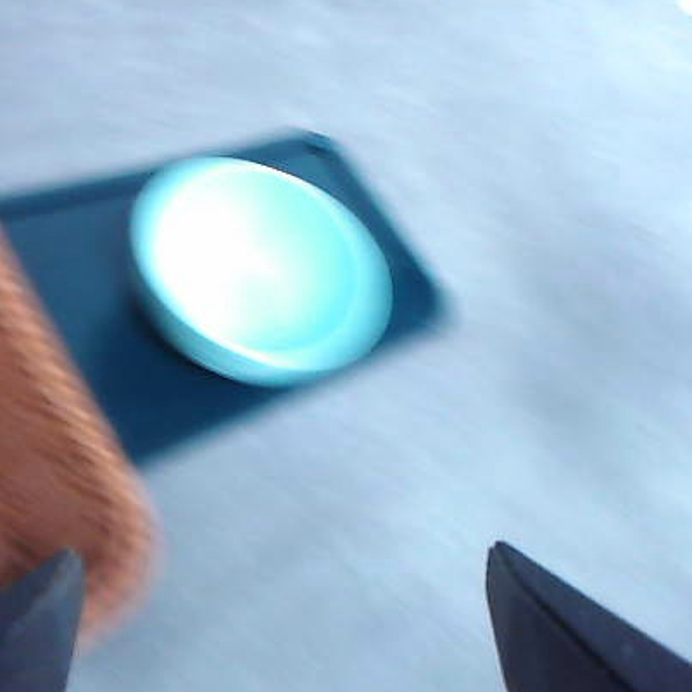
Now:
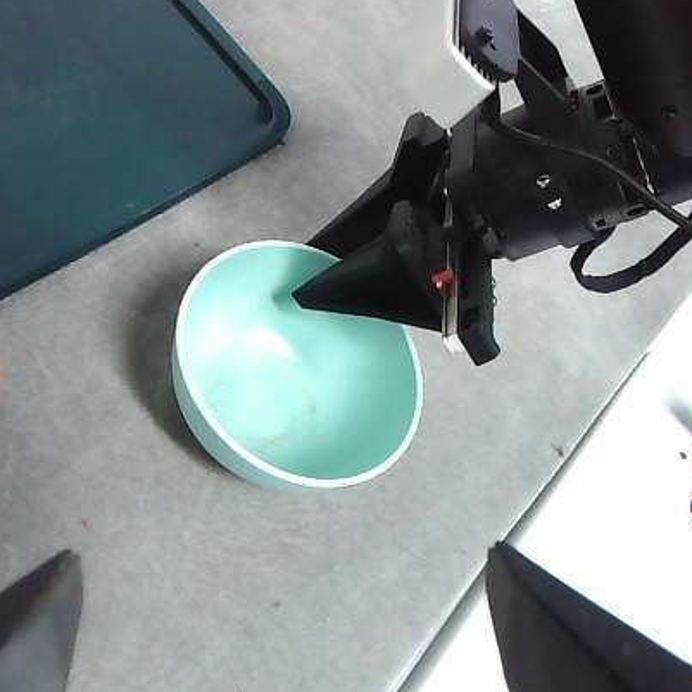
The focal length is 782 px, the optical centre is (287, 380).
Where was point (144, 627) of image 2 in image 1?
out of view
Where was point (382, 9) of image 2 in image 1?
[543, 209]
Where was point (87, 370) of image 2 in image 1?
[228, 546]
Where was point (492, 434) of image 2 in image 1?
hidden
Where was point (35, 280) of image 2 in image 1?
[192, 449]
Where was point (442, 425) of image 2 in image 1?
hidden
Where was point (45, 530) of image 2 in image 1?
out of view
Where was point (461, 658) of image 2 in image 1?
out of view
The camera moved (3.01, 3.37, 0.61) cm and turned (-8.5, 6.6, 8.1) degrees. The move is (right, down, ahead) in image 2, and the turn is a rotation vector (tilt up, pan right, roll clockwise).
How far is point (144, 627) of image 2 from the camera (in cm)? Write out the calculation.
Match in image 1: out of view, so can't triangulate
Depth ~ 32.4 cm
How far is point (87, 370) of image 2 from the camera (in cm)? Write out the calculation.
Match in image 1: (228, 546)
Lens distortion: small
Without the rotation = (228, 546) rotated by (8.5, -6.6, -8.1) degrees = (154, 442)
Disparity in y = 442 - 370 = 72 px
Pixels from centre = 442 - 380 = 62 px
Depth = (focal length * move down - pixels from centre * move ahead) / disparity = (782 * 3.37 - 62 * 0.61) / 72 = (2635.34 - 37.82) / 72 = 2597.52 / 72 = 36.1 cm
